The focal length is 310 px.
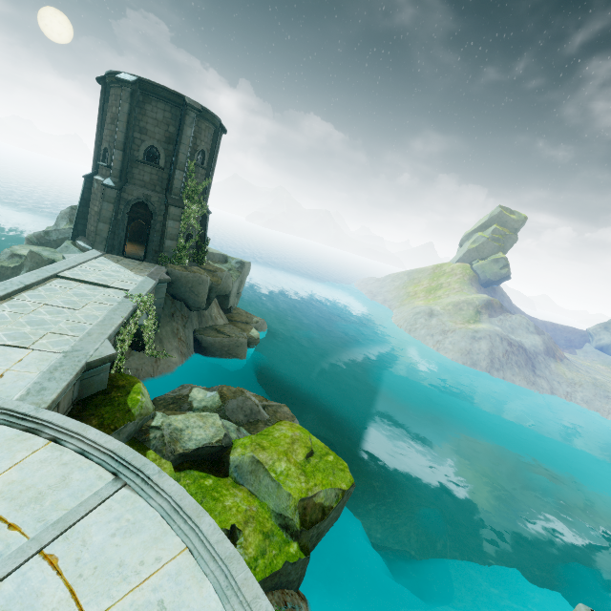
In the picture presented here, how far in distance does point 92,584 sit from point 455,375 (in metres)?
38.1

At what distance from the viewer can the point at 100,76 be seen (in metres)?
17.7

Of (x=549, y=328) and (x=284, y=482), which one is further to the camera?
(x=549, y=328)

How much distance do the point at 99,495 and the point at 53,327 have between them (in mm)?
6502

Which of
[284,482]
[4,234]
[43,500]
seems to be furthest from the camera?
[4,234]

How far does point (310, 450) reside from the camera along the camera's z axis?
1026 centimetres

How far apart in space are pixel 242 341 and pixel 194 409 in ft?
29.5

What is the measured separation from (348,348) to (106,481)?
39.9 meters

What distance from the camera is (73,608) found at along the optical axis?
3559 millimetres

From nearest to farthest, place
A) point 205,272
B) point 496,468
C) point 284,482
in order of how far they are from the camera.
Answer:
point 284,482
point 205,272
point 496,468

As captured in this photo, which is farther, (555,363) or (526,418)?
(555,363)

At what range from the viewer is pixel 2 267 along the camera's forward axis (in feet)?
54.9

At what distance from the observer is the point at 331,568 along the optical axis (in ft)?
35.6

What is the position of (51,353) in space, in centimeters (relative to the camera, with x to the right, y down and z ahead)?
(-666, 126, 800)

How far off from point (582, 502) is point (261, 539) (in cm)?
3080

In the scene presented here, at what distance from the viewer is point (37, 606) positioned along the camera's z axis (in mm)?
3486

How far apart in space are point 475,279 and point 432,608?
192 feet

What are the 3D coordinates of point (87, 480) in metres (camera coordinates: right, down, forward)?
(-3.59, 2.88, 5.02)

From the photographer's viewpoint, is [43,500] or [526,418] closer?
[43,500]

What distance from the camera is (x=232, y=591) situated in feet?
13.4

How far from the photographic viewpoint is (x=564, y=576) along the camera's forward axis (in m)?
17.1

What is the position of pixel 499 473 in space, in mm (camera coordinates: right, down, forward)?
(17021, 14679, 26766)

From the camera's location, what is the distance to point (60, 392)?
652cm
